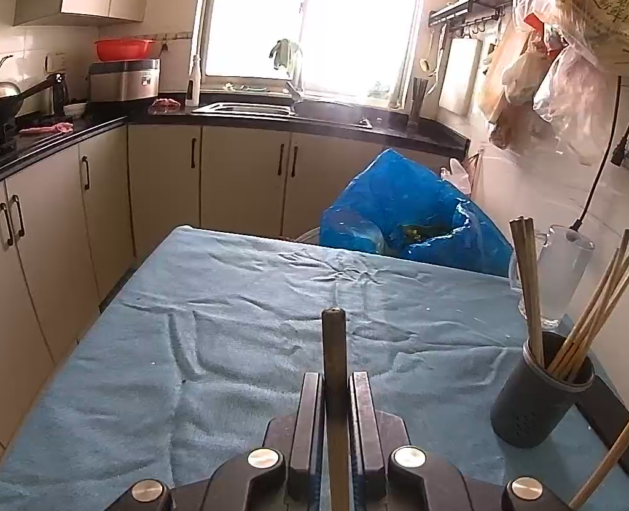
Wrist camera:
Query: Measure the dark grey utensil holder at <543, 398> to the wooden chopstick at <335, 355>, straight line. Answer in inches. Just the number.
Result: 11.2
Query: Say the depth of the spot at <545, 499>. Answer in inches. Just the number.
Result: 2.1
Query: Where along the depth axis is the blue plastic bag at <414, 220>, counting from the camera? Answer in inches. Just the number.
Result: 35.6
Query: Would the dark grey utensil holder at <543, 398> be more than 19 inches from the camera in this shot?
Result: no
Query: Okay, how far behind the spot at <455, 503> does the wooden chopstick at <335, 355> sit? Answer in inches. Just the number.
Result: 2.1
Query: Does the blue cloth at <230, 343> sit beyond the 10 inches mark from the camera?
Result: yes
